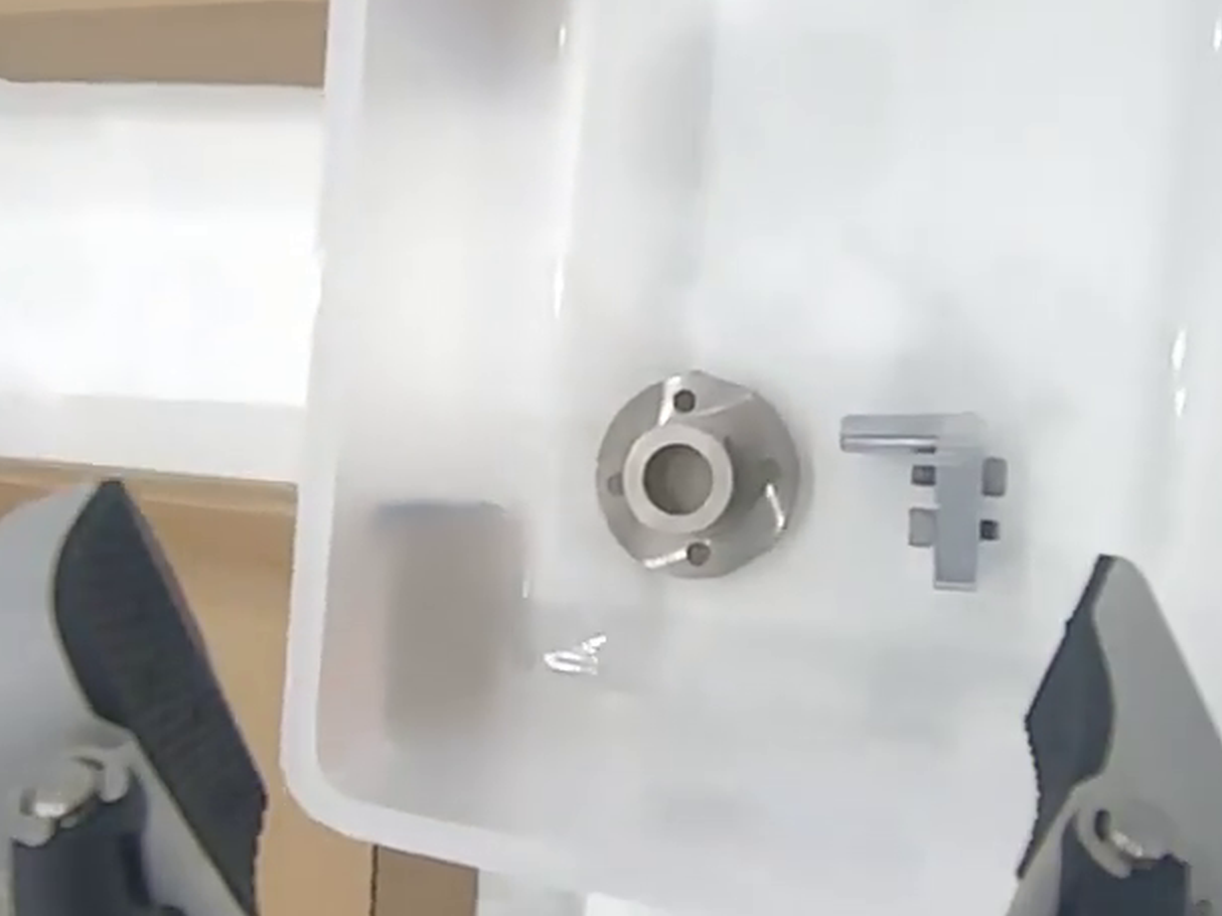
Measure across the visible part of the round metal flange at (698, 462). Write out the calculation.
Actual size ≈ 5.4 cm
Opposite edges: (698, 373), (698, 576)
Size in the image = 576 − 373 = 203 px
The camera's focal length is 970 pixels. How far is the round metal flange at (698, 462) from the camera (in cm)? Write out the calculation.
Distance from the camera = focal length × actual size ÷ size in the image = 970 × 5.4 ÷ 203 = 25.8 cm
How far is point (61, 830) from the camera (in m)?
0.079
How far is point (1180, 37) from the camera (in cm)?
22.0
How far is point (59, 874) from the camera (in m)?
0.077
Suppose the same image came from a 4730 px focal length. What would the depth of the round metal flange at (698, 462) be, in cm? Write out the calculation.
Distance from the camera = focal length × actual size ÷ size in the image = 4730 × 5.4 ÷ 203 = 125.8 cm
